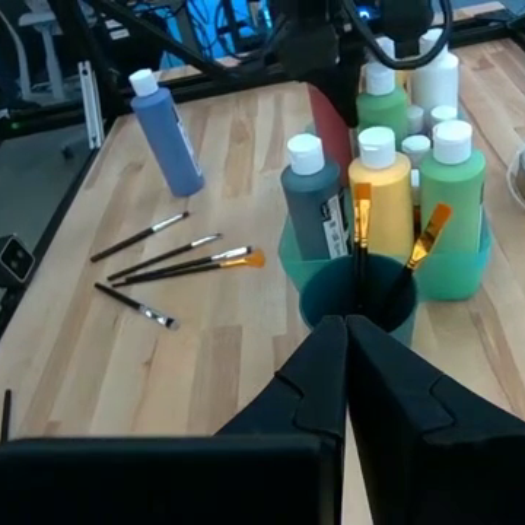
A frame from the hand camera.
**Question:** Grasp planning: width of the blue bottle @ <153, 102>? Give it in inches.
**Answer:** About 1.9 inches.

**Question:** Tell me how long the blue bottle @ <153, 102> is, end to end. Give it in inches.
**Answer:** About 6.5 inches.

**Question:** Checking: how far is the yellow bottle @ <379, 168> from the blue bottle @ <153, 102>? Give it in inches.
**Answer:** About 12.9 inches.

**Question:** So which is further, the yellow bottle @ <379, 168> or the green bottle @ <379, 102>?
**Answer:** The green bottle.

